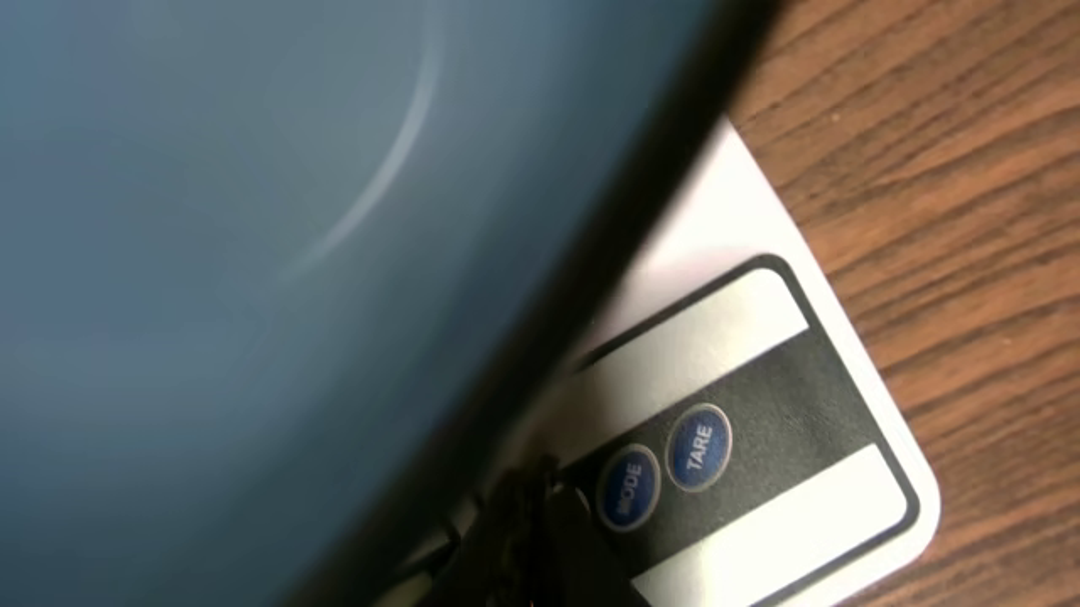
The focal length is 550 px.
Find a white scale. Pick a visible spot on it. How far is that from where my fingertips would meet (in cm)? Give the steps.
Where the fingertips would meet: at (536, 498), depth ≈ 9.5 cm
White scale: at (726, 432), depth ≈ 9.6 cm
Forward = object depth - fingertip depth = 9.6 - 9.5 = 0.1 cm
Right of the fingertips ≈ 3.3 cm
Down from the fingertips ≈ -1.1 cm
Distance = sqrt(forward^2 + right^2 + down^2) = sqrt(0.1^2 + 3.3^2 + (-1.1)^2) = 3.5 cm
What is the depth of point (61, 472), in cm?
9.5
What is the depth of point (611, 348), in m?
0.096
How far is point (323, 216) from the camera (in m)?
0.098
